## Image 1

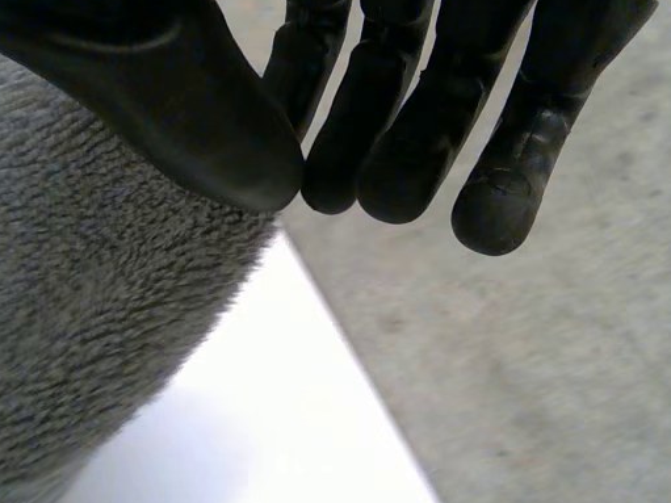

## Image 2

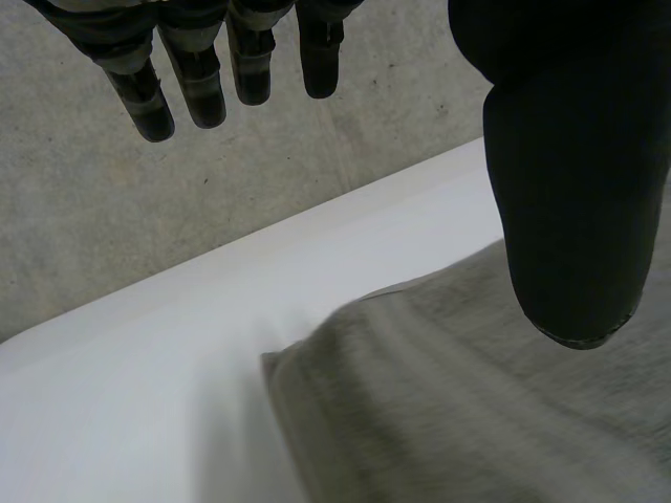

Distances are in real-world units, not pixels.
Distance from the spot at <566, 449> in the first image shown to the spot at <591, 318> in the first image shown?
15.3 cm.

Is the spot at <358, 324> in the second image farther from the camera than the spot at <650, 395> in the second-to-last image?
Nope.

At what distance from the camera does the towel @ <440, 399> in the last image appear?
20.9 cm.

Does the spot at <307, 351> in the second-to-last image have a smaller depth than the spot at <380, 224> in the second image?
Nope.

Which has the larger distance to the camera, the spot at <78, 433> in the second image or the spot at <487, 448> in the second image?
The spot at <78, 433> in the second image.

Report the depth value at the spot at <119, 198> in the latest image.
57.4 cm.

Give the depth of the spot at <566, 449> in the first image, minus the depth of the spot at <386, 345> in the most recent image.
32.2 cm.

